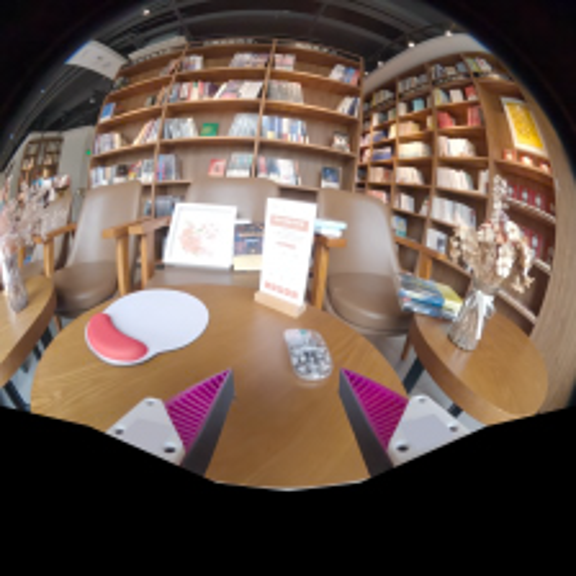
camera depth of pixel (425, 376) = 39.9 inches.
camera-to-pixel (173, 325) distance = 14.1 inches.
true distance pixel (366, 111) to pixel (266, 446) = 183.6 inches.
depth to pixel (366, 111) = 118.3 inches.
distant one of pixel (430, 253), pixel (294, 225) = Pixel (430, 253).
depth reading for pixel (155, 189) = 64.2 inches.
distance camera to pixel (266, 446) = 7.5 inches.
